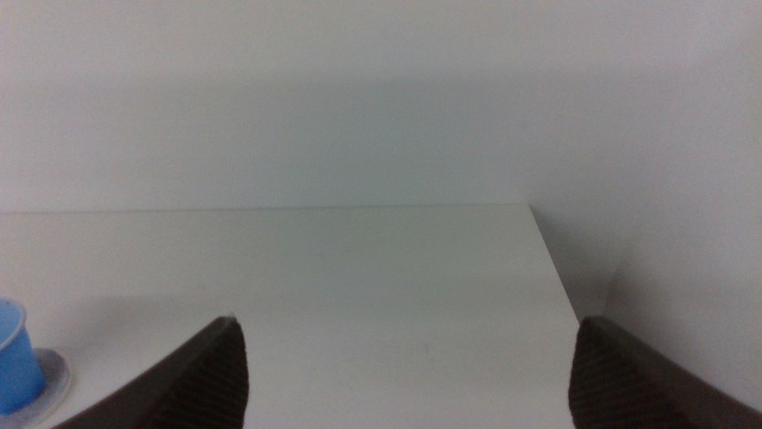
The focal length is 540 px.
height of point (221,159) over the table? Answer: 7.5 cm
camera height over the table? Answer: 38.6 cm
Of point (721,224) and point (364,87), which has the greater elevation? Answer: point (364,87)
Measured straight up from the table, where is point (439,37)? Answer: 21.4 cm
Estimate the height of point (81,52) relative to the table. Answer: 20.8 cm
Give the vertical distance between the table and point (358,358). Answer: 0.0 cm
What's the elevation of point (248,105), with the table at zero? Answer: 14.3 cm
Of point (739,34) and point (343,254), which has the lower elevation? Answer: point (343,254)
